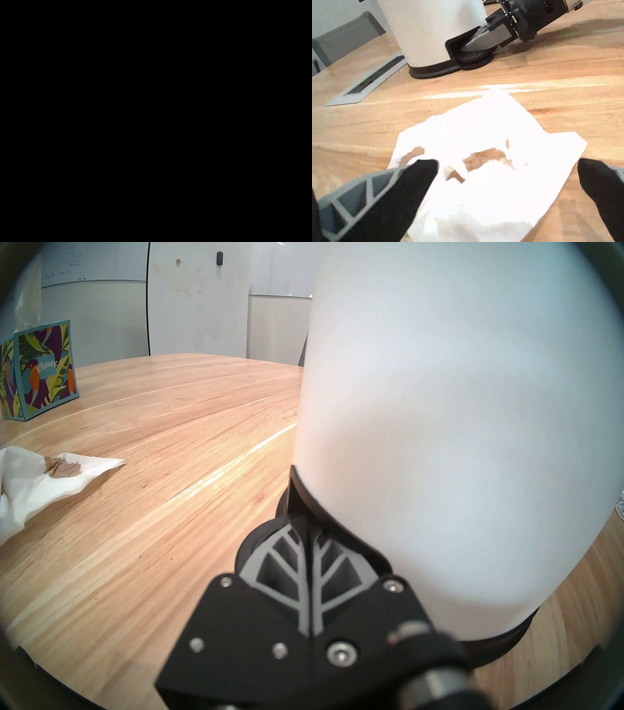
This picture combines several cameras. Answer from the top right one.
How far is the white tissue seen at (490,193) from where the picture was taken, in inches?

4.9 inches

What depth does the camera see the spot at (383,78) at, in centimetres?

46.3 centimetres

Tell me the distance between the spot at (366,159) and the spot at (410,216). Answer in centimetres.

17.7 centimetres

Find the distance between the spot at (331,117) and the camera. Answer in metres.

0.392 metres

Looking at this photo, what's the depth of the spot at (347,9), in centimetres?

155.8 centimetres

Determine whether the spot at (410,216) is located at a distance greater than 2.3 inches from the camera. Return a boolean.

true

